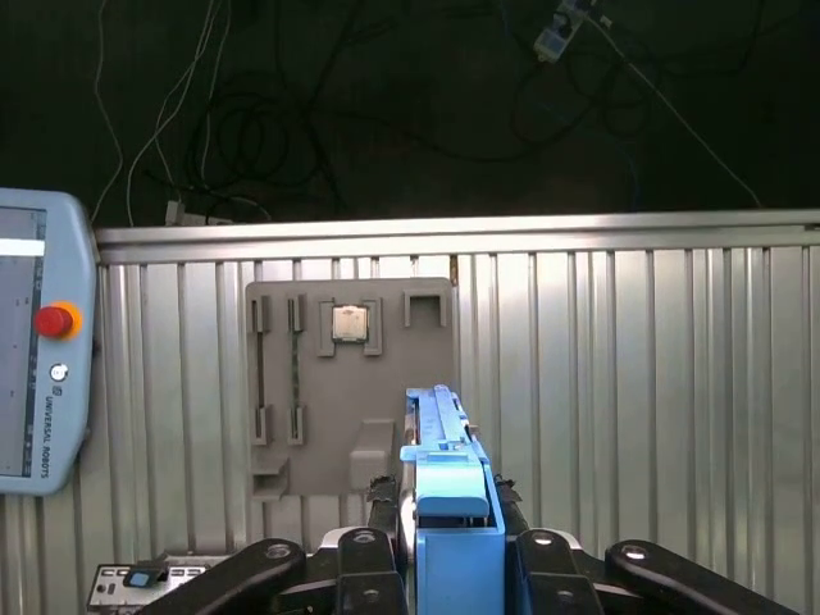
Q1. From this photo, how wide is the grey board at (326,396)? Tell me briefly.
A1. My estimate is 202 mm.

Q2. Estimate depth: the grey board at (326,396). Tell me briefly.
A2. 509 mm, roughly.

